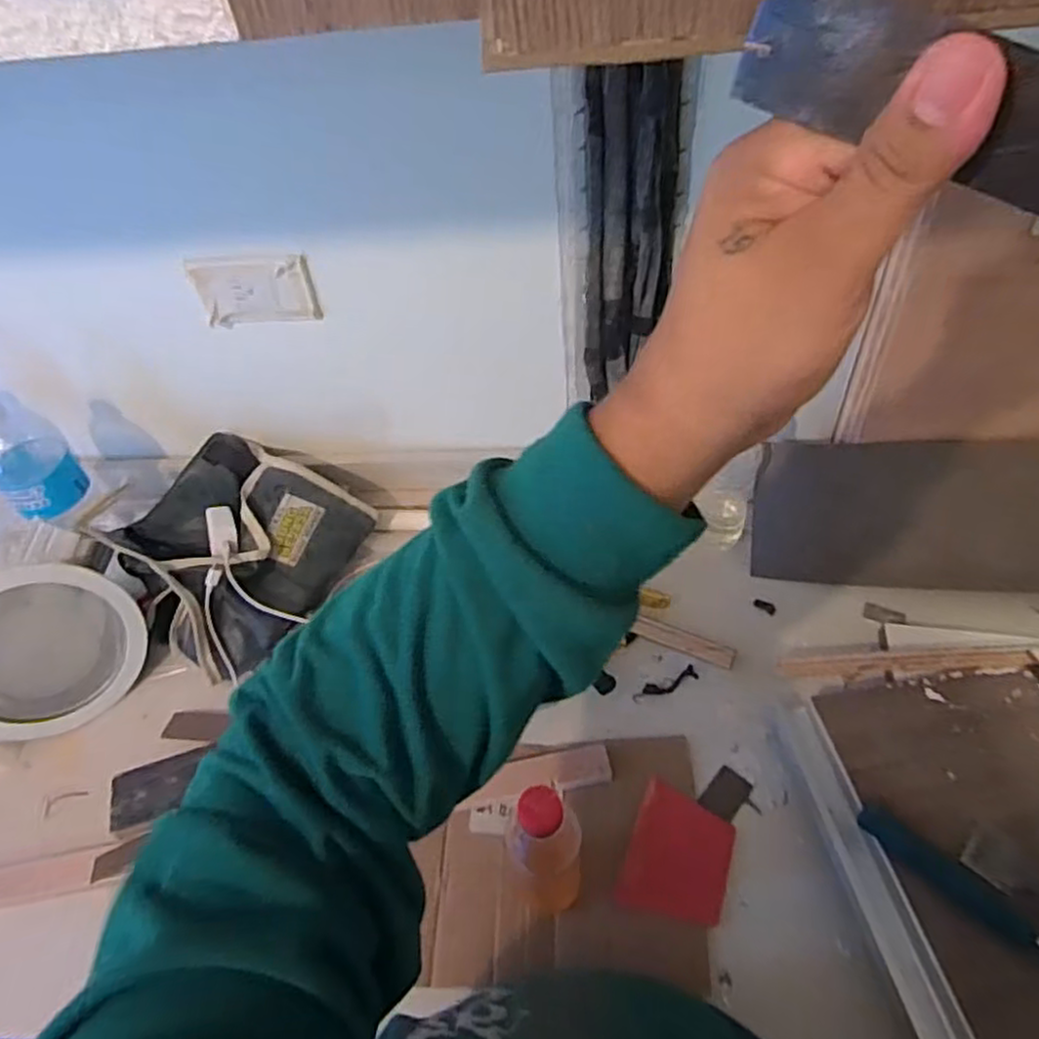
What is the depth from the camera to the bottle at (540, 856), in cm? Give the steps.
Edges: (544, 784), (544, 912)
True size parallel to the image plane ≈ 9.8 cm
Apparent size = 912 - 784 = 128 px
Focal length ≈ 700 px
Distance from the camera = focal length × true size / apparent size = 700 × 9.8 / 128 = 53.6 cm
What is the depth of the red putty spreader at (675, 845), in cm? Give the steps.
Edges: (669, 785), (639, 911)
True size parallel to the image plane ≈ 11.2 cm
Apparent size = √((669 - 639)² + (911 - 785)²) = 130 px
Distance from the camera = focal length × true size / apparent size = 700 × 11.2 / 130 = 60.3 cm
